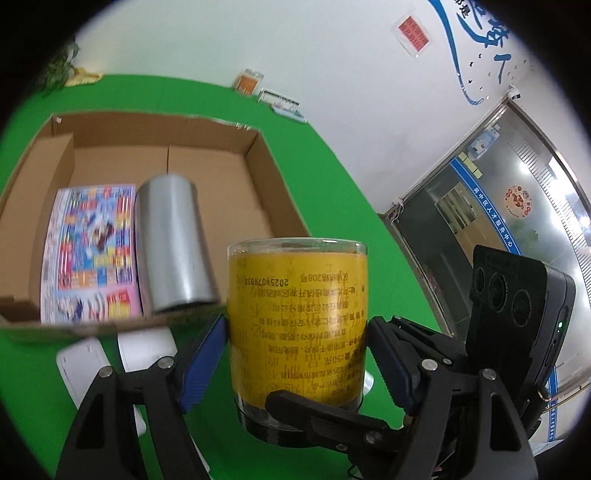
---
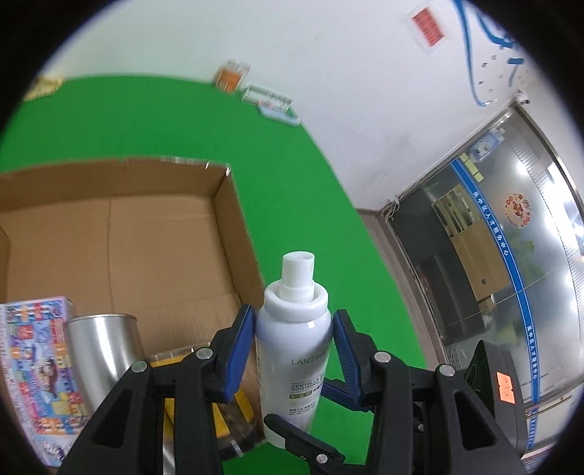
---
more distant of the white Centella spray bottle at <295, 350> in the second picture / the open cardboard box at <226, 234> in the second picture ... The open cardboard box.
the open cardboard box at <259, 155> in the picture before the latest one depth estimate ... 42.3 centimetres.
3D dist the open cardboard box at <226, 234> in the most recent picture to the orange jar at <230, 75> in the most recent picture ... 61.5 centimetres.
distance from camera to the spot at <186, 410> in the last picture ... 5.1 centimetres.
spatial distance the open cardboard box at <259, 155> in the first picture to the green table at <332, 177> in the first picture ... 32.2 centimetres.
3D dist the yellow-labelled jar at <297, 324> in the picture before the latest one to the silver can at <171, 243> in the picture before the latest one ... 16.4 centimetres.
